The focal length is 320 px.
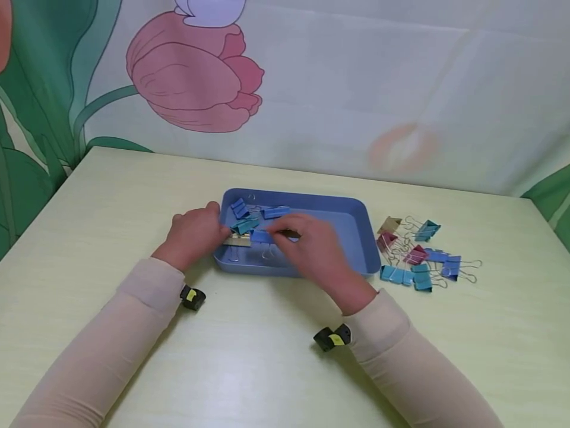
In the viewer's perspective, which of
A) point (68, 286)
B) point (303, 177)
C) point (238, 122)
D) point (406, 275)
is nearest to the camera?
point (68, 286)

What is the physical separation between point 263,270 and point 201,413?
21.5cm

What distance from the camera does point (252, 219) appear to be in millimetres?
575

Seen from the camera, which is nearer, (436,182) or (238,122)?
(238,122)

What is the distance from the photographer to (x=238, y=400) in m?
0.388

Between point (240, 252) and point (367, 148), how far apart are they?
0.357 m

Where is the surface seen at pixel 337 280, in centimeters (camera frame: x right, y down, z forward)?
(6.2, 8.7, 38.3)

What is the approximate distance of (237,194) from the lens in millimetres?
615

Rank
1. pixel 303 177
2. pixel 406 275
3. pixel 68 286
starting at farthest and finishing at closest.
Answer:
pixel 303 177 > pixel 406 275 > pixel 68 286

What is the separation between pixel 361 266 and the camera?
0.565m

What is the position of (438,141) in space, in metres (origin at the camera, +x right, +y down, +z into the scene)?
(0.309, -0.162, 0.661)

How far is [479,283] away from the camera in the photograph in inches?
22.70

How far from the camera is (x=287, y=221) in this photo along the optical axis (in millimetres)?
414

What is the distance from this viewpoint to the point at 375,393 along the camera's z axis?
0.414 m

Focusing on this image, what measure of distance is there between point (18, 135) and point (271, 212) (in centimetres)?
42.5

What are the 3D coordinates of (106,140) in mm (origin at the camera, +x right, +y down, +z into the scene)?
(-384, -177, 663)

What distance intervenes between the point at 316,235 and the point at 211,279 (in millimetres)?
201

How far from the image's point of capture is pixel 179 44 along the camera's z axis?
494 millimetres

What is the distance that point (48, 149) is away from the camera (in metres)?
0.556

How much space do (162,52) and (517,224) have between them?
2.588 ft

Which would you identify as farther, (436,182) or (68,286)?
(436,182)

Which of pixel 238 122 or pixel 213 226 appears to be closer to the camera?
pixel 213 226

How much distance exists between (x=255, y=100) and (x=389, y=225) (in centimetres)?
35.1
